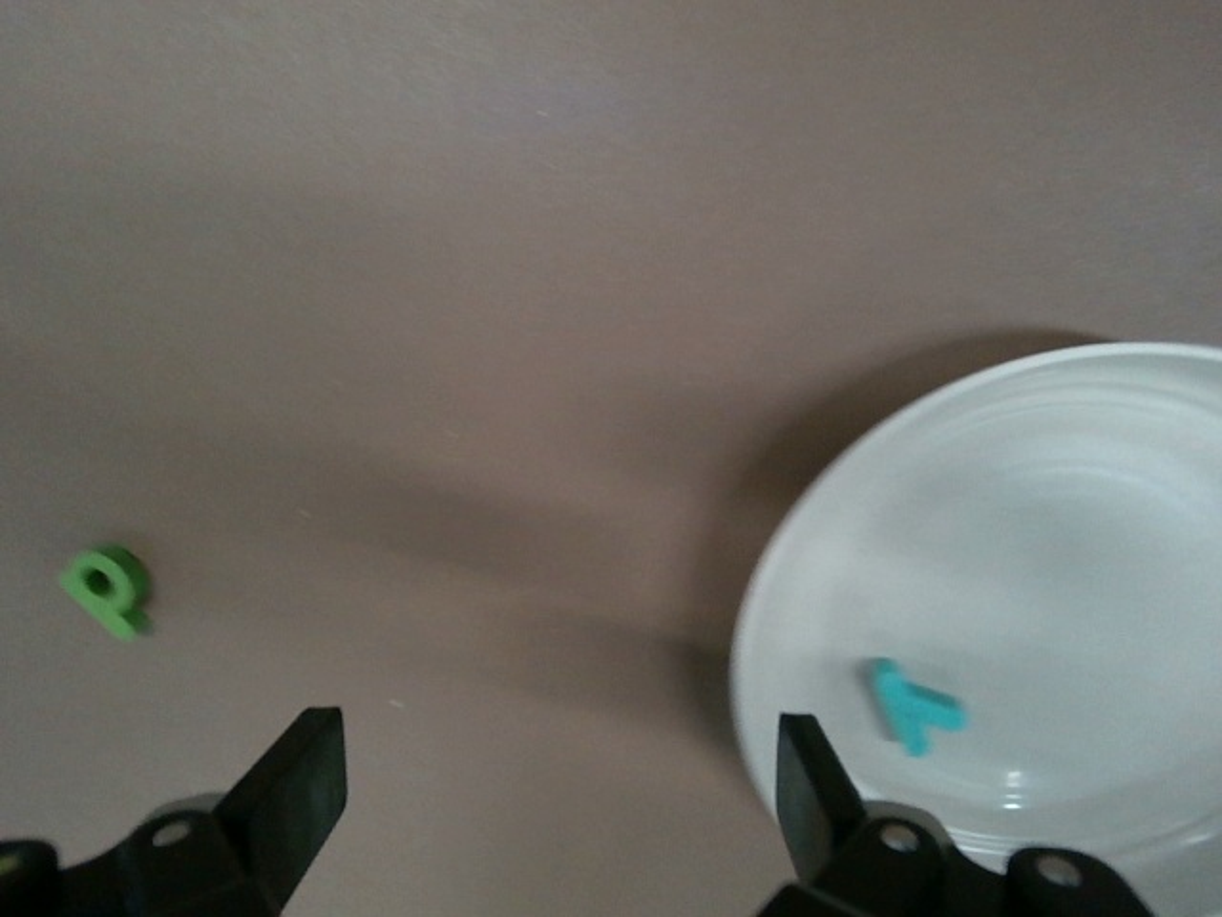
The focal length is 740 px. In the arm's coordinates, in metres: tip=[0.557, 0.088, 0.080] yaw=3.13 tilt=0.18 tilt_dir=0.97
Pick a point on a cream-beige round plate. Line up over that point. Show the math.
Cream-beige round plate: pixel (1070, 478)
Where the gripper would land: (606, 572)
Offset right in the picture ≈ 0.139 m
Offset up in the picture ≈ 0.038 m
Picture right, in the arm's axes = (cos(yaw), sin(yaw)) = (cos(3.13), sin(3.13)) = (-1.000, 0.012)
Picture up, in the arm's axes = (-sin(yaw), cos(yaw)) = (-0.012, -1.000)
Move = offset right * picture right + offset up * picture up = 0.139 * (-1.000, 0.012) + 0.038 * (-0.012, -1.000) = (-0.139, -0.036) m
New position = tip + move = (0.557, 0.088) + (-0.139, -0.036) = (0.418, 0.052) m
Length of the move = sqrt((-0.139)^2 + (-0.036)^2) = 0.144 m
Lined up before the move (within 0.02 m)? 0.144 >= 0.02, so no
